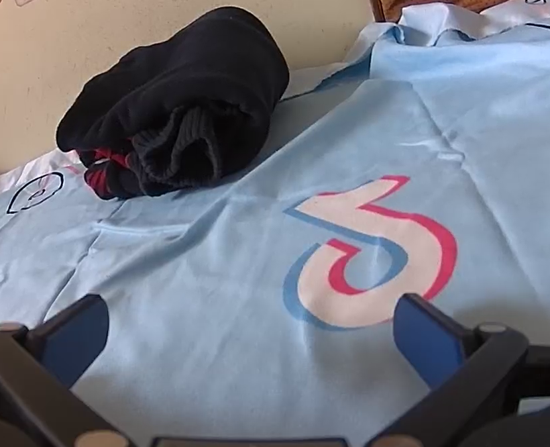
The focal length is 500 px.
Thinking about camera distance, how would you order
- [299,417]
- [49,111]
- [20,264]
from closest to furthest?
[299,417], [20,264], [49,111]

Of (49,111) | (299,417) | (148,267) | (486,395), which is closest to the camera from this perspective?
(486,395)

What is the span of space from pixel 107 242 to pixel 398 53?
0.241m

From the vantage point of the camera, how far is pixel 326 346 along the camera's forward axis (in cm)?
15.1

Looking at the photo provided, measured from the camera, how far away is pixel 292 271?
19.4cm

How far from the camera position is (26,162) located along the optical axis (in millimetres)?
565

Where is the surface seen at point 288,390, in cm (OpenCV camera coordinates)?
(0.4, 4.9, 14.2)

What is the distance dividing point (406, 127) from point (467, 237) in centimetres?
11.9

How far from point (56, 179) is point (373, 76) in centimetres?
34.5

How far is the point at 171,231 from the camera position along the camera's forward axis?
269 millimetres

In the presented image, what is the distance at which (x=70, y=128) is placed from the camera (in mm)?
336

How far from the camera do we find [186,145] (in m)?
0.290

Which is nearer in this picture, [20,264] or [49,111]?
[20,264]

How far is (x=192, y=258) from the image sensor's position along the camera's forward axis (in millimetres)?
235

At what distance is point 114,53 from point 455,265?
0.450 meters

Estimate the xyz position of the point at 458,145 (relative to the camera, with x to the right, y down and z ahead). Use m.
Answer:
(0.086, -0.035, 0.220)

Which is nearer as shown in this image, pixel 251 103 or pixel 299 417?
pixel 299 417

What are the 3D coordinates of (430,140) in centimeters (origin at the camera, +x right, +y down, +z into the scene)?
(7.8, -4.1, 23.9)

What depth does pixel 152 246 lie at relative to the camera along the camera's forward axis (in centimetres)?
25.2

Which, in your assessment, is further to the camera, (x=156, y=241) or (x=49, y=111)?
(x=49, y=111)

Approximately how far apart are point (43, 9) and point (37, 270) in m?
0.330

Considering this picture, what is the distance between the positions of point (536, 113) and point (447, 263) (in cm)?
11.0

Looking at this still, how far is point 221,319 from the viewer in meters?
0.185
